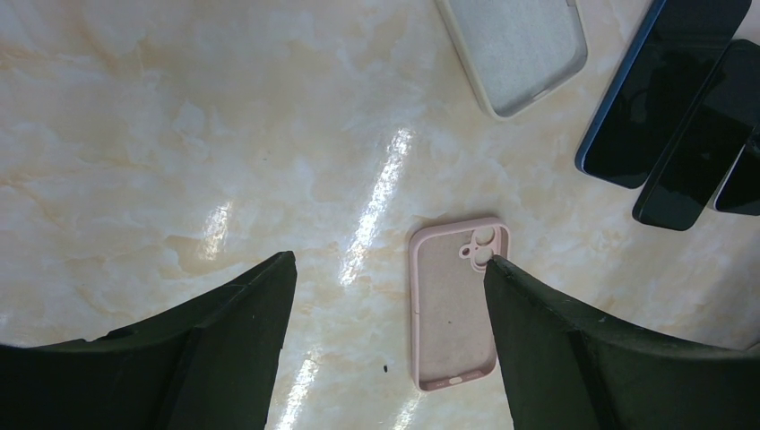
lateral gap from the fingertips to the pink case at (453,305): Right: 5.2 cm
the pink case axial distance ahead of gripper: 6.2 cm
